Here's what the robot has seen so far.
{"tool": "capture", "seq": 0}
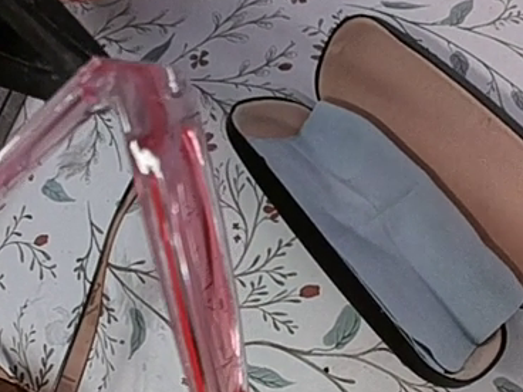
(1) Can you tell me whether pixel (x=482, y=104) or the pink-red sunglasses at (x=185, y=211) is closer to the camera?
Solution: pink-red sunglasses at (x=185, y=211)
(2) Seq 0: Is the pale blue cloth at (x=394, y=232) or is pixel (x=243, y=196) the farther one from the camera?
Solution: pixel (x=243, y=196)
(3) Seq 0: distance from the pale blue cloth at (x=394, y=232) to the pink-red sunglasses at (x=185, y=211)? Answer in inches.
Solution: 6
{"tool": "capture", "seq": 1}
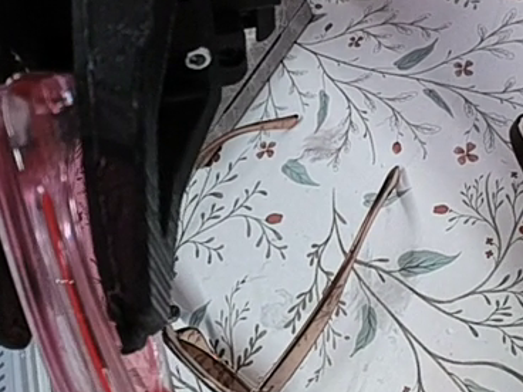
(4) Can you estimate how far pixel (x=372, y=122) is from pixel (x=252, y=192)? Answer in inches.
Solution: 3
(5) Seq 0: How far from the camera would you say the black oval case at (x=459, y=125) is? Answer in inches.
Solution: 7
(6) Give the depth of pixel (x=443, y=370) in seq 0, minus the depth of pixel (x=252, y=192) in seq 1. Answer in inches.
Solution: -6
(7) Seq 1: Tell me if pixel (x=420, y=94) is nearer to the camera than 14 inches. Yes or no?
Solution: yes
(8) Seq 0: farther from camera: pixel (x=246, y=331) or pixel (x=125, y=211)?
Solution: pixel (x=125, y=211)
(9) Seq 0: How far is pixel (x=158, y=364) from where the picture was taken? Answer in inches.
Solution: 9
